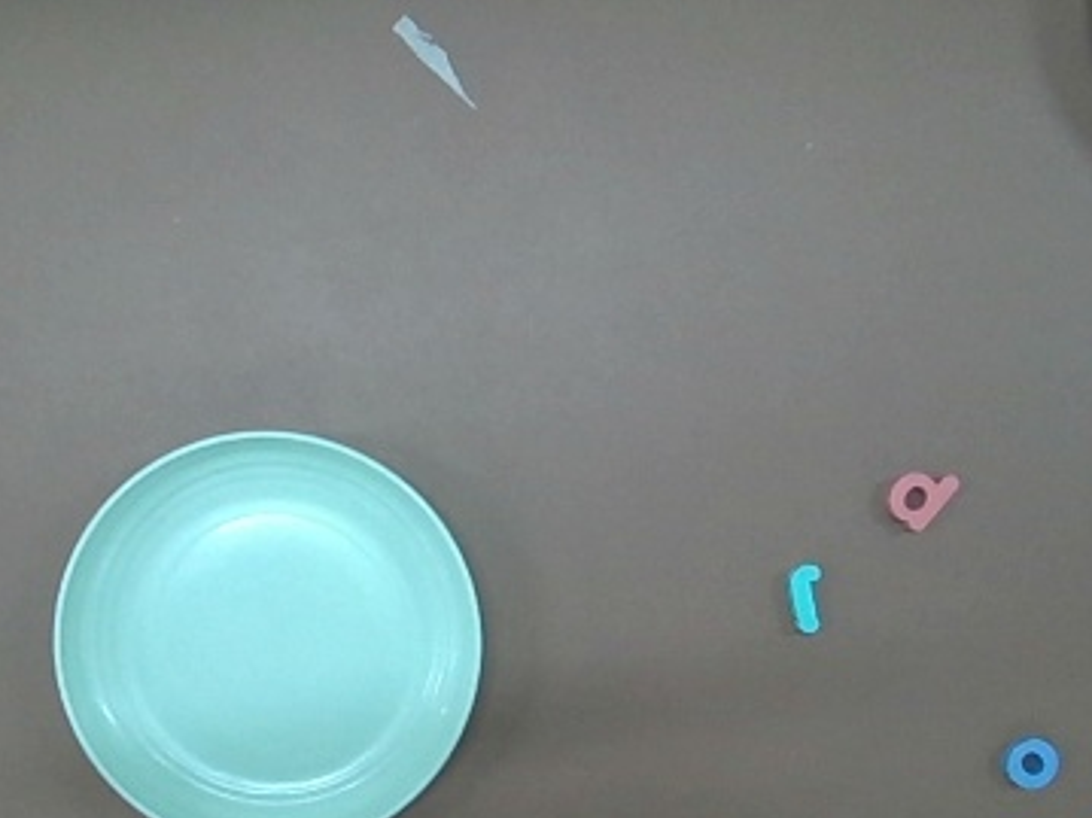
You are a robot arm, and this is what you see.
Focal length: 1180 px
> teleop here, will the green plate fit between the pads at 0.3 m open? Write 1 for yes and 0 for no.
1
